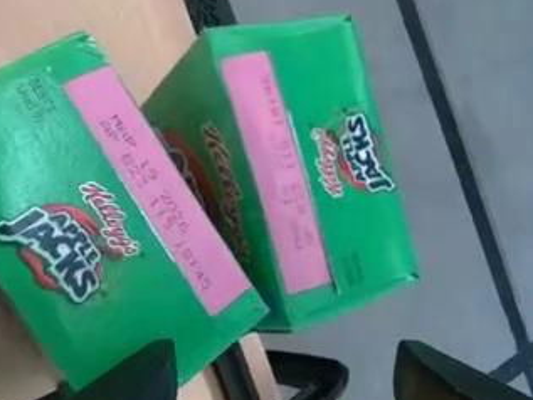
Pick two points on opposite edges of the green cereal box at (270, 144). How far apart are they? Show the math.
Physical size ≈ 6.8 cm
Endpoints: (237, 26), (319, 319)
Apparent size = √((319 - 237)² + (319 - 26)²) = 304 px
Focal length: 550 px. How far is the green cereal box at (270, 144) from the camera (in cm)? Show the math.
Depth = focal length × physical size / apparent size = 550 × 6.8 / 304 = 12.3 cm
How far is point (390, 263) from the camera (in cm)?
13.1
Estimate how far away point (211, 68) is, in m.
0.121
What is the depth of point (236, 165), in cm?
12.5
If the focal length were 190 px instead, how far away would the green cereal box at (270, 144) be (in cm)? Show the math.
Depth = focal length × physical size / apparent size = 190 × 6.8 / 304 = 4.2 cm
